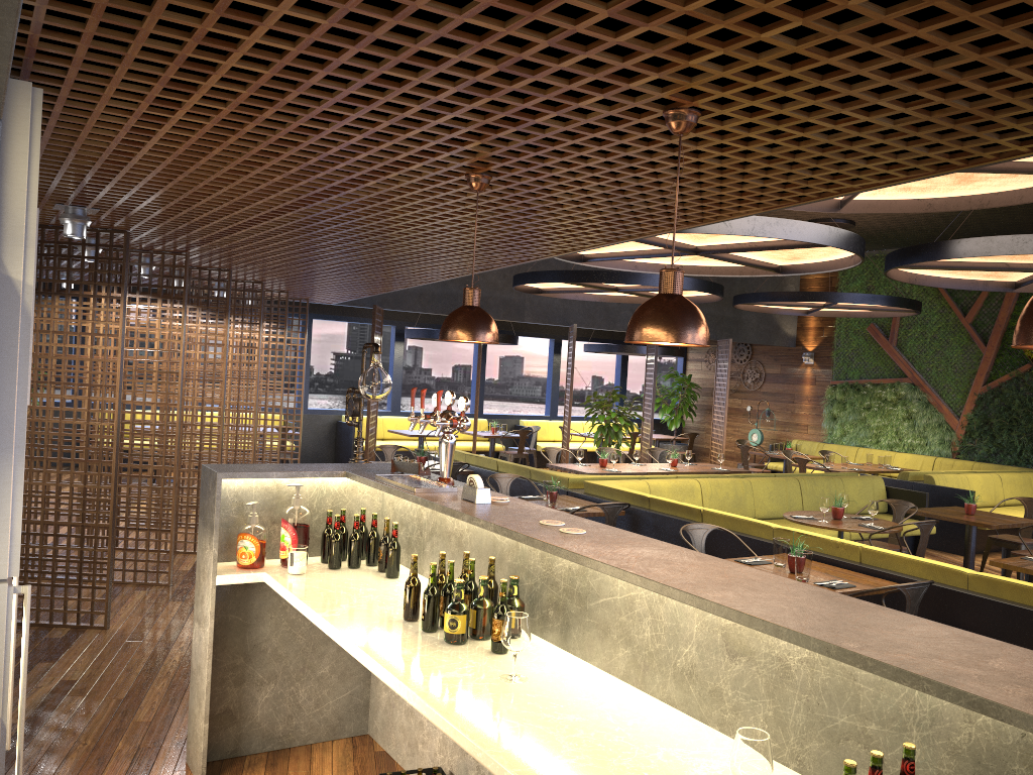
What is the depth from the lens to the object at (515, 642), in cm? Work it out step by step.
Opposite edges: (518, 611), (510, 682)
Actual size across the line of sight ≈ 22.9 cm
Apparent size = √((518 − 510)² + (682 − 611)²) = 71 px
Focal length ≈ 890 px
Distance from the camera = focal length × actual size / apparent size = 890 × 22.9 / 71 = 287.1 cm
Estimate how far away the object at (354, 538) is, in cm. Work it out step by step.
Opposite edges: (357, 514), (354, 569)
Actual size across the line of sight ≈ 26.0 cm
Apparent size = √((357 − 354)² + (569 − 514)²) = 55 px
Distance from the camera = focal length × actual size / apparent size = 890 × 26.0 / 55 = 420.7 cm
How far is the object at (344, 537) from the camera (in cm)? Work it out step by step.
Opposite edges: (343, 508), (345, 560)
Actual size across the line of sight ≈ 25.6 cm
Apparent size = √((345 − 343)² + (560 − 508)²) = 52 px
Distance from the camera = focal length × actual size / apparent size = 890 × 25.6 / 52 = 438.2 cm
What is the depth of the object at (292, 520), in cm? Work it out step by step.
Opposite edges: (292, 484), (285, 566)
Actual size across the line of sight ≈ 38.8 cm
Apparent size = √((292 − 285)² + (566 − 484)²) = 82 px
Distance from the camera = focal length × actual size / apparent size = 890 × 38.8 / 82 = 421.1 cm
